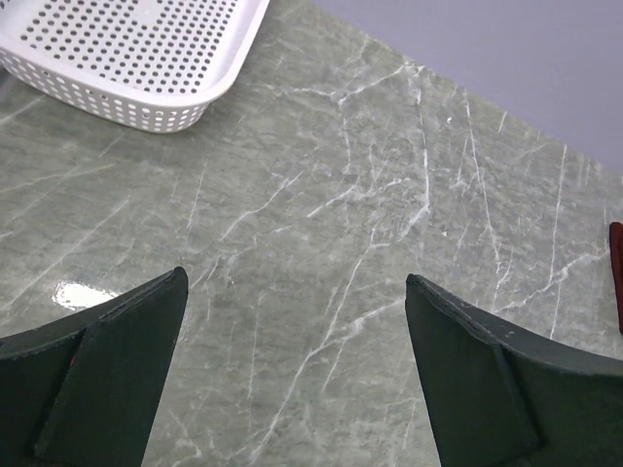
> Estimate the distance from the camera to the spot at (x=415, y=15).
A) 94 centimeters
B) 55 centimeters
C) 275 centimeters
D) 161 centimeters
B
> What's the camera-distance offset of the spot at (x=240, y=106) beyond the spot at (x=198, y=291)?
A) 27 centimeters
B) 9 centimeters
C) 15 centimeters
B
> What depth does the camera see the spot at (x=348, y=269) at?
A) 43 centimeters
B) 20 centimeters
A
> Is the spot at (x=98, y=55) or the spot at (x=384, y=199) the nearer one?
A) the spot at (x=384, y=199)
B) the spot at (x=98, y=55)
B
